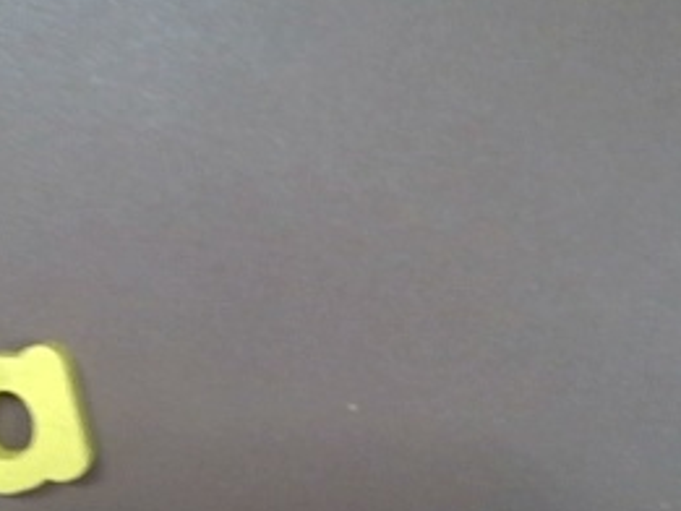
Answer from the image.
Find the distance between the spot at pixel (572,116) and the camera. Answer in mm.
~185mm

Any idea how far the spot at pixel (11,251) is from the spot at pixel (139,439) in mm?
~40mm

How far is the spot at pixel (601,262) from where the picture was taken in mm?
~185mm

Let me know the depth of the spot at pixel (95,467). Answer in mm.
~175mm

